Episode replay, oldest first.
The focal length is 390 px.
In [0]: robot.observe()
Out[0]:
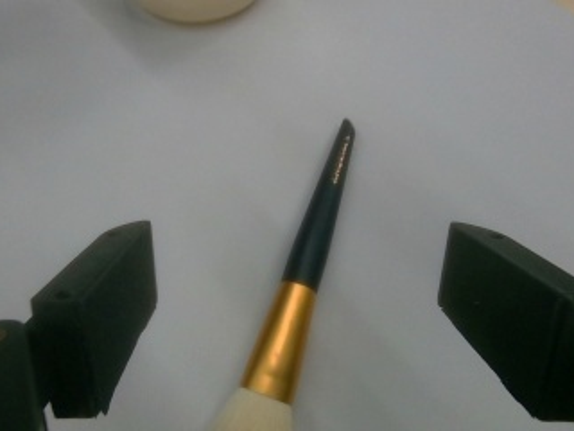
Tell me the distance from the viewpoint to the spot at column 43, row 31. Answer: 236 mm
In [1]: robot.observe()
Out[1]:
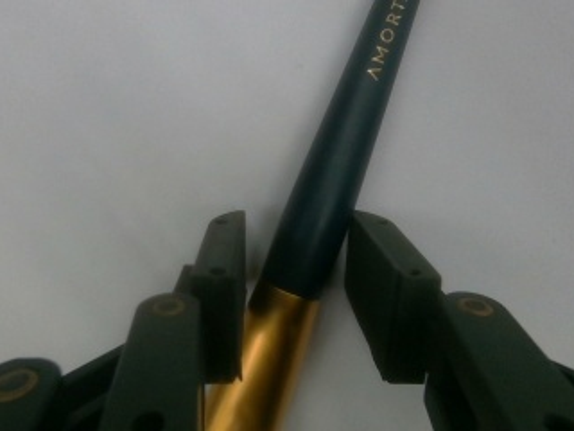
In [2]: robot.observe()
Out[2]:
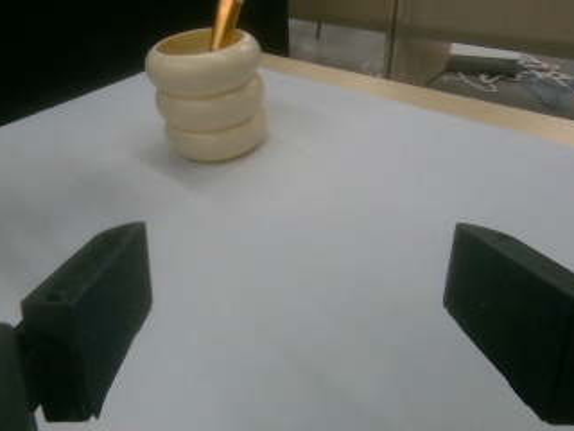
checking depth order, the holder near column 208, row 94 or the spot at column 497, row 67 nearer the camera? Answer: The holder near column 208, row 94
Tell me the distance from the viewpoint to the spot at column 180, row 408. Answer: 195 mm
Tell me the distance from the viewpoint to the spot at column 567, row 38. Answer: 1390 mm
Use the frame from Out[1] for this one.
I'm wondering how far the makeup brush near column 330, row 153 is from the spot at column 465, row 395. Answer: 55 mm
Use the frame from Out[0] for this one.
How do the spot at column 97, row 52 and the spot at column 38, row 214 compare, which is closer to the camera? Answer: The spot at column 38, row 214
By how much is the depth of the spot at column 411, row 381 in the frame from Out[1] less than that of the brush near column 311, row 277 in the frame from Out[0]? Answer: 95 mm
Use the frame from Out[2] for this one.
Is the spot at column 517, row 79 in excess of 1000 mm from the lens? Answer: Yes
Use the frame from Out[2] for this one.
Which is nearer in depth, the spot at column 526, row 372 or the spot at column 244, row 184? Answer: The spot at column 526, row 372
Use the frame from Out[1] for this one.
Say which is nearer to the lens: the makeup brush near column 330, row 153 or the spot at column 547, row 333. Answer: The makeup brush near column 330, row 153
